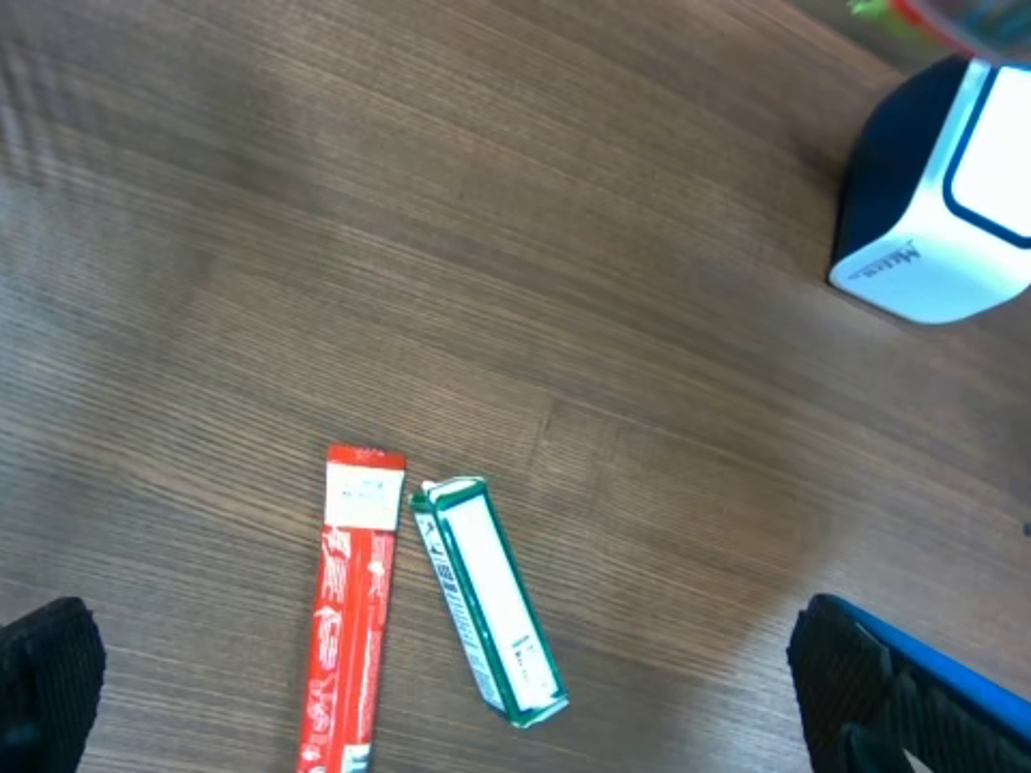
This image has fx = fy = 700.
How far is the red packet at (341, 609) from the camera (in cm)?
28.0
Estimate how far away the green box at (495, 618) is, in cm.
27.0
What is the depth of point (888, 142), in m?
0.372
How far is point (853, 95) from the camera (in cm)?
41.1
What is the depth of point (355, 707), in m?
0.271
